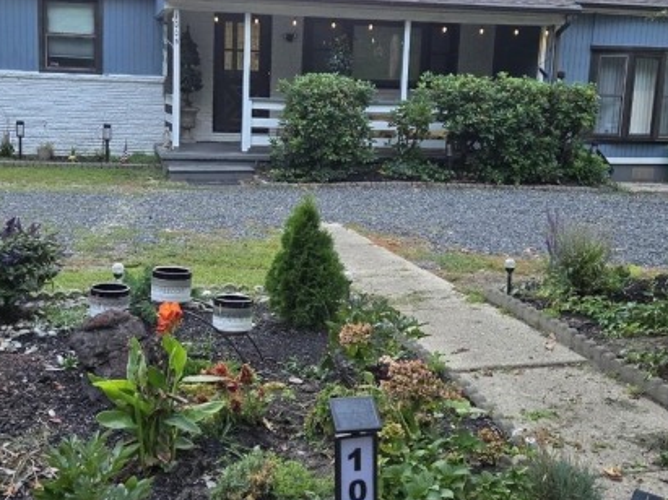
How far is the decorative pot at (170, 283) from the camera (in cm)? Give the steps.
Endpoints: (150, 285), (191, 285)
Real size ~ 21.5 cm
Apparent size = 191 - 150 = 41 px
Focal length ~ 840 px
Depth = focal length * real size / apparent size = 840 * 21.5 / 41 = 440.5 cm
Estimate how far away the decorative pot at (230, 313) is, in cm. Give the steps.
Endpoints: (211, 313), (254, 313)
Real size ~ 21.2 cm
Apparent size = 254 - 211 = 43 px
Depth = focal length * real size / apparent size = 840 * 21.2 / 43 = 414.1 cm
